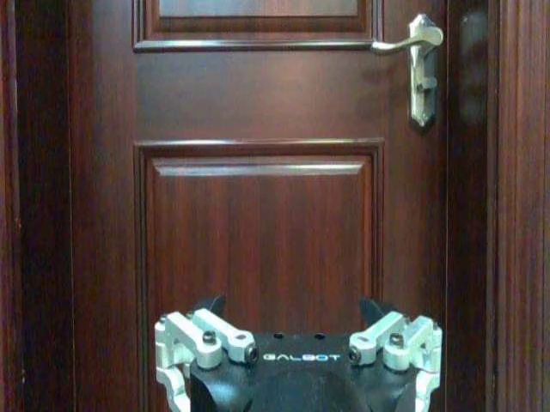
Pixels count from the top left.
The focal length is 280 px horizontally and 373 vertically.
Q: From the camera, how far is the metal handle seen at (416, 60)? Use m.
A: approximately 0.507 metres
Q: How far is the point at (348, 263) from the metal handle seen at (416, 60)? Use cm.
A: approximately 30.4 centimetres
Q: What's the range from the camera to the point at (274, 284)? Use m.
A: approximately 0.533 metres
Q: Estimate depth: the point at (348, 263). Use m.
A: approximately 0.533 metres
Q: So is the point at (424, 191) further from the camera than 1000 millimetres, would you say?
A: no
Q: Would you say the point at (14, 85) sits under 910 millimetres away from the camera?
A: yes
